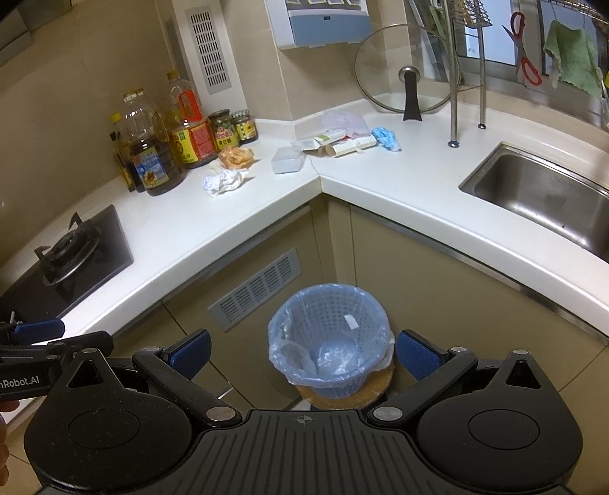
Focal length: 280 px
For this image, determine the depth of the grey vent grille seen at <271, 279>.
Its depth is about 23.5 inches.

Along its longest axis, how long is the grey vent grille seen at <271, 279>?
Around 8.8 inches, longest side.

